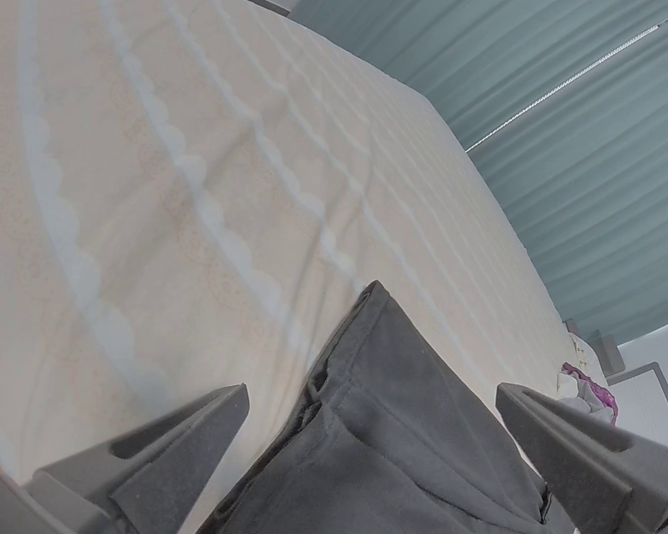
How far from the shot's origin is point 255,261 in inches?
6.31

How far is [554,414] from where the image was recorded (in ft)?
0.184

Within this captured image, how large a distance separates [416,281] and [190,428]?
0.240 meters

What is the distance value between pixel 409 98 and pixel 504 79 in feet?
2.767

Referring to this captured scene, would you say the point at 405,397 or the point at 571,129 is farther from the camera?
the point at 571,129

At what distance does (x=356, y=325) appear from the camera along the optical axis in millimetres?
179

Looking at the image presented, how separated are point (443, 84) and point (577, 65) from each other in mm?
773

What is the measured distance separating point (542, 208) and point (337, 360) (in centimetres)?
167.2

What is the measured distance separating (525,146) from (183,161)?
165.4cm

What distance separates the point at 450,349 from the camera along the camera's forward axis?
25.6cm

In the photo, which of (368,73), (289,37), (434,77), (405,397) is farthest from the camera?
(434,77)

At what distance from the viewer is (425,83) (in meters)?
1.354

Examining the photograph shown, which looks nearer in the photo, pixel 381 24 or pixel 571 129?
pixel 571 129

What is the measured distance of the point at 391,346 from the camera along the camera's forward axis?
183 millimetres

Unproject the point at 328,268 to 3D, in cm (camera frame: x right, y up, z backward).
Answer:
(-0.4, -0.1, -19.7)

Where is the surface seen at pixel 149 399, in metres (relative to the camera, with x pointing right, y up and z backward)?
(-0.076, -0.053, -0.094)

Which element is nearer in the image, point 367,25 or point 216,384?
point 216,384

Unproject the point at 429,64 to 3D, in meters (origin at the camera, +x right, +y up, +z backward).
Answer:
(0.533, 1.206, -1.291)

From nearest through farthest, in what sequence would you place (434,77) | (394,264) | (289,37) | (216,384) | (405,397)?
(216,384)
(405,397)
(394,264)
(289,37)
(434,77)

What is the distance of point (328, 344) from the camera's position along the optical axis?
6.62 inches

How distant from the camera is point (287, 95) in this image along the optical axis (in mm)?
263

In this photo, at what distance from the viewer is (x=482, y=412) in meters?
0.211

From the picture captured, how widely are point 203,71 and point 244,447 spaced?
269mm
